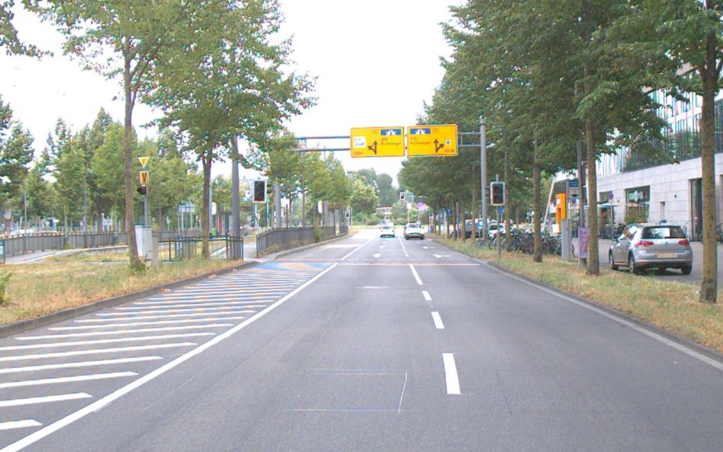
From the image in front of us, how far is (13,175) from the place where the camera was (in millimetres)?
77224

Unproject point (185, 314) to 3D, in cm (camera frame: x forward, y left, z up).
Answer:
(1798, 304, -146)

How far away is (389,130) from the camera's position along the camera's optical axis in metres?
61.6

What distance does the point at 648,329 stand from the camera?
48.3ft

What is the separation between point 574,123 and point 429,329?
52.9ft

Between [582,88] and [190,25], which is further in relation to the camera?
[582,88]

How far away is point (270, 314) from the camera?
1783cm

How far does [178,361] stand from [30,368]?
1.56 meters

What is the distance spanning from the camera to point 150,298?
22.0 meters

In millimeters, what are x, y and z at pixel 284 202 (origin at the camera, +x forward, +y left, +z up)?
(60964, 4502, 1324)

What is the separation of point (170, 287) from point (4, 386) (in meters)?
14.6

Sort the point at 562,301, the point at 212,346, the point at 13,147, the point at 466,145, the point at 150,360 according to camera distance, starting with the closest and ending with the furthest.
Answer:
the point at 150,360
the point at 212,346
the point at 562,301
the point at 466,145
the point at 13,147

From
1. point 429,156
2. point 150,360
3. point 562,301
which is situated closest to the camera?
point 150,360

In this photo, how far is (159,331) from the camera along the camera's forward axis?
15014 millimetres

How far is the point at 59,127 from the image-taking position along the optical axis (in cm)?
5714

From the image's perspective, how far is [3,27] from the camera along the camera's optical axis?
1539 cm

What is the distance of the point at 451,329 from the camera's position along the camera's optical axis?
1474 centimetres

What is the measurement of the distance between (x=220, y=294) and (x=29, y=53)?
8636 millimetres

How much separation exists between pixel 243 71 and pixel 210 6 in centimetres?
519

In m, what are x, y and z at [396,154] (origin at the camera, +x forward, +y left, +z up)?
(61.52, -2.09, 4.07)

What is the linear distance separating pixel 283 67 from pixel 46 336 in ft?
79.7

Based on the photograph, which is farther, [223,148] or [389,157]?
[389,157]
